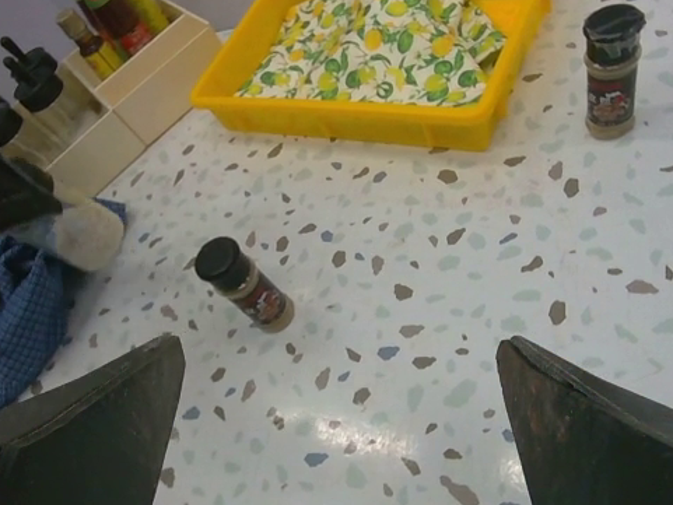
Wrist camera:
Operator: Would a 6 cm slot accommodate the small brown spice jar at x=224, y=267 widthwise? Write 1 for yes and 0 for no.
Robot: 1
